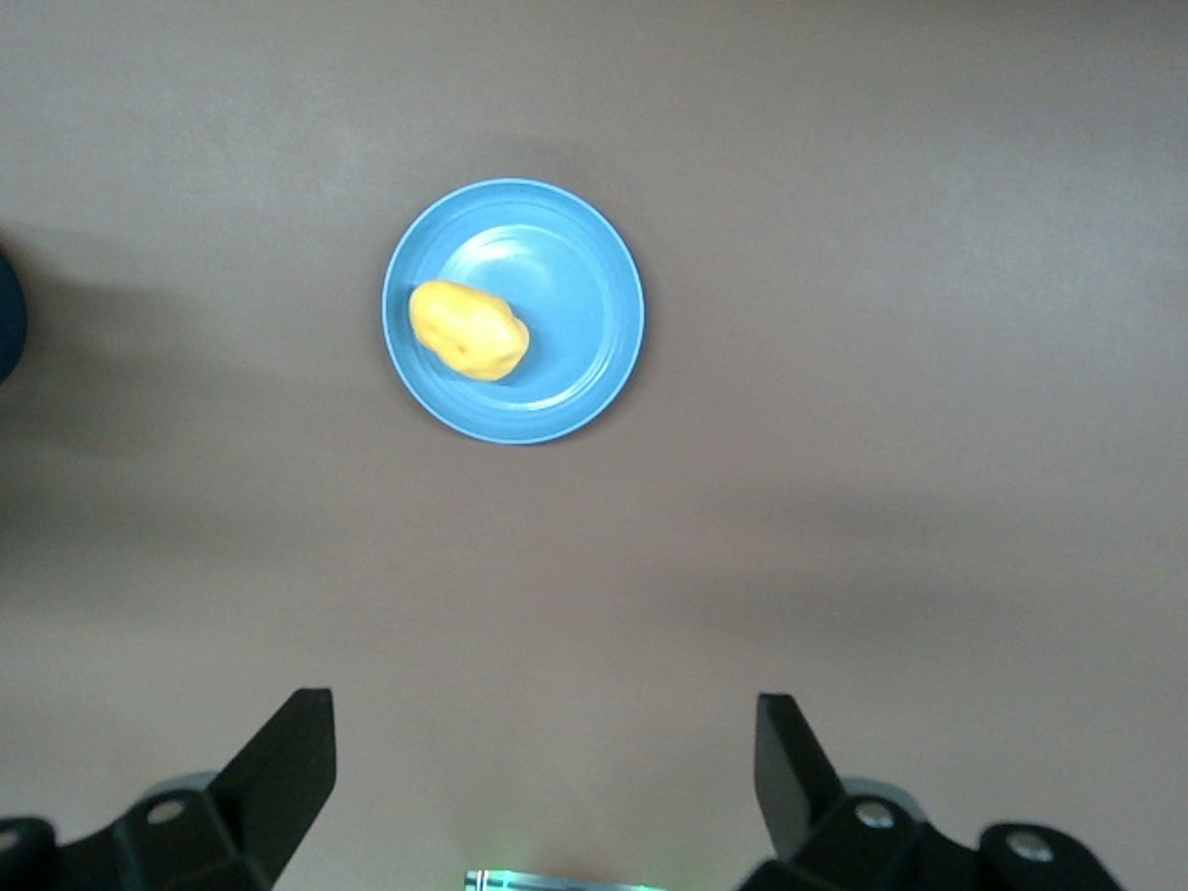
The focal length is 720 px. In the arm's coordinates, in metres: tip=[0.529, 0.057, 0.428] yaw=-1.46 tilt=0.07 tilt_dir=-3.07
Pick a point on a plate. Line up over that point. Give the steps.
Plate: pixel (585, 362)
Spot straight below the gripper: (580, 430)
Error right in the image ≈ 0.005 m
Error up in the image ≈ 0.052 m
Image right, in the arm's axes = (cos(yaw), sin(yaw)) = (cos(-1.46), sin(-1.46)) = (0.111, -0.994)
Image up, in the arm's axes = (-sin(yaw), cos(yaw)) = (0.994, 0.111)
Move = error right * image right + error up * image up = 0.005 * (0.111, -0.994) + 0.052 * (0.994, 0.111) = (0.052, 0.001) m
New position = tip + move = (0.529, 0.057) + (0.052, 0.001) = (0.581, 0.058) m
Length of the move = sqrt(0.052^2 + 0.001^2) = 0.052 m
Lined up to begin with (within 0.02 m)? 0.052 >= 0.02, so no
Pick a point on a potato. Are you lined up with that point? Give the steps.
Potato: pixel (470, 331)
Spot straight below the gripper: (580, 430)
Error right in the image ≈ -0.076 m
Error up in the image ≈ 0.079 m
Image right, in the arm's axes = (cos(yaw), sin(yaw)) = (cos(-1.46), sin(-1.46)) = (0.111, -0.994)
Image up, in the arm's axes = (-sin(yaw), cos(yaw)) = (0.994, 0.111)
Move = error right * image right + error up * image up = -0.076 * (0.111, -0.994) + 0.079 * (0.994, 0.111) = (0.070, 0.084) m
New position = tip + move = (0.529, 0.057) + (0.070, 0.084) = (0.599, 0.141) m
Length of the move = sqrt(0.070^2 + 0.084^2) = 0.109 m
Lined up (within 0.02 m)? 0.109 >= 0.02, so no
